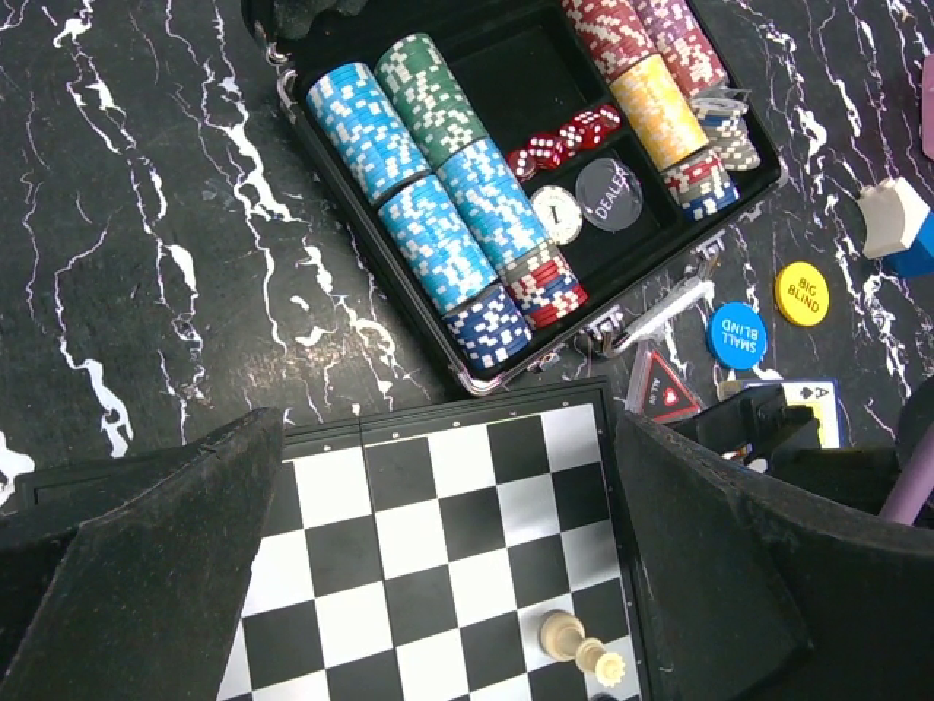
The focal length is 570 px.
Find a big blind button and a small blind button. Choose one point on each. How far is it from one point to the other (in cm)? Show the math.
Big blind button: pixel (801, 292), depth ≈ 44.1 cm
Small blind button: pixel (739, 335), depth ≈ 41.5 cm
Gap across the image ≈ 7.1 cm
Depth gap = 44.1 - 41.5 = 2.6 cm
Total distance = √(gap across the image² + depth gap²) = √(7.1² + 2.6²) = 7.6 cm
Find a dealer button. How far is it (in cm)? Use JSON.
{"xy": [604, 193], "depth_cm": 38.5}
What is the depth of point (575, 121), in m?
0.367
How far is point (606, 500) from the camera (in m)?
0.349
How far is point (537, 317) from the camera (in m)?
0.328
